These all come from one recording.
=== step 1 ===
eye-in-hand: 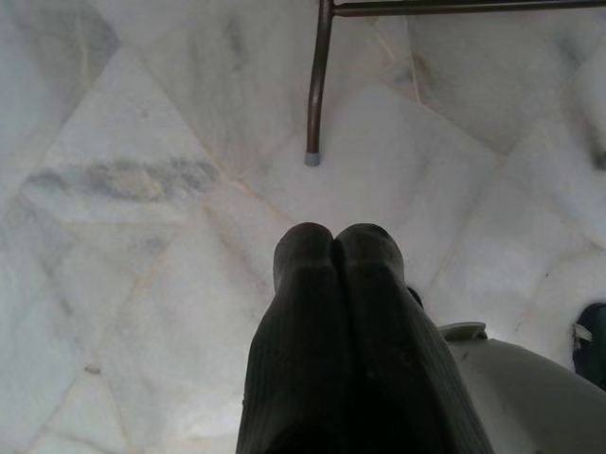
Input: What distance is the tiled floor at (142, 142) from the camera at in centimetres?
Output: 67.7 centimeters
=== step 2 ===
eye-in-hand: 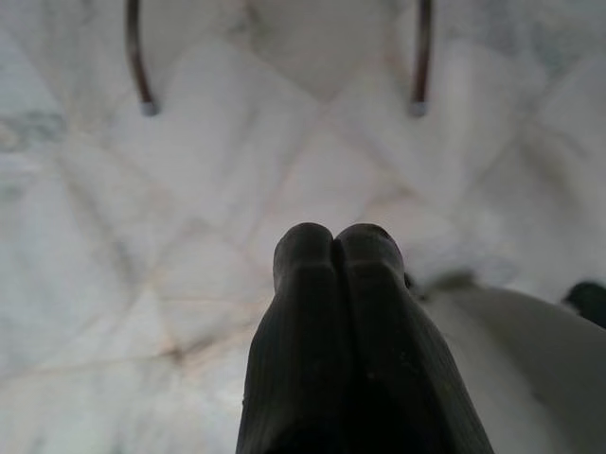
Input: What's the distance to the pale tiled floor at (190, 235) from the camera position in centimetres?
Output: 65.3 centimeters
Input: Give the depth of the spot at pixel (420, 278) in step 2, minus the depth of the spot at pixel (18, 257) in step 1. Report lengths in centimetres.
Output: -9.2 centimeters
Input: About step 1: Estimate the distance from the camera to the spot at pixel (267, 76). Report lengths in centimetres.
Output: 65.3 centimeters
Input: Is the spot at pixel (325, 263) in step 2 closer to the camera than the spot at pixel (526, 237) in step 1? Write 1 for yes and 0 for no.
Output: 1
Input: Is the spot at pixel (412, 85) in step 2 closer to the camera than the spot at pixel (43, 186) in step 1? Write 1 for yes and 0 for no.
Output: 1
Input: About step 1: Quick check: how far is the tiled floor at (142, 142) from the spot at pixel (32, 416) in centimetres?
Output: 51.5 centimeters
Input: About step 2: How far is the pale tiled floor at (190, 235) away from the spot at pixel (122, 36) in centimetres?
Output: 37.2 centimeters
